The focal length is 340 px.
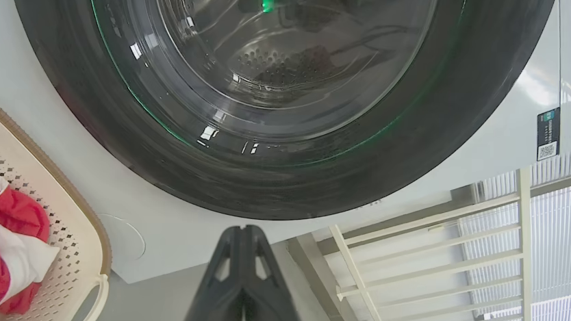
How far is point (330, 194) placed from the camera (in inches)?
16.83

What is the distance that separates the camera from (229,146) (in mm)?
420

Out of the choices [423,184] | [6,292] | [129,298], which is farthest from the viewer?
[129,298]

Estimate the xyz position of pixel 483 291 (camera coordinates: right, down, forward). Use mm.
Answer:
(1049, 696, 1760)

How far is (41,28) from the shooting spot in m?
0.317

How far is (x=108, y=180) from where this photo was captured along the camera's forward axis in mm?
454

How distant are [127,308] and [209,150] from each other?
0.404 m

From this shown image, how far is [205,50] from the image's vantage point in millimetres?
400

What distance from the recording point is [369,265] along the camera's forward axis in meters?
1.802

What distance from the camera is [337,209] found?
42.6 centimetres

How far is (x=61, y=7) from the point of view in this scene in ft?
1.049

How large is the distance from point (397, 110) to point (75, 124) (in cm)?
39.0

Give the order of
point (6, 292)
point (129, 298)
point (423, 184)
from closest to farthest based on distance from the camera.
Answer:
point (6, 292)
point (423, 184)
point (129, 298)

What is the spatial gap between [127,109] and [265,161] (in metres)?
0.176

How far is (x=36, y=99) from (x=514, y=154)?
0.555m

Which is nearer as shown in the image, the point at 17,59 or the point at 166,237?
the point at 17,59

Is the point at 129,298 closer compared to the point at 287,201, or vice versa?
the point at 287,201

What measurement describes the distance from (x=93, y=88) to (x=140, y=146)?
7.9 centimetres

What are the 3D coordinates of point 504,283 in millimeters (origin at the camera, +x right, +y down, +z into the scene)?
(1134, 634, 1729)

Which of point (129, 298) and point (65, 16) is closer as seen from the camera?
point (65, 16)

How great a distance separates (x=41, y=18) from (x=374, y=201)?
0.414 meters

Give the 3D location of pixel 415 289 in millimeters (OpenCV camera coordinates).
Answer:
(716, 714, 1820)

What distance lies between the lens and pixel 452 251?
169.5 cm
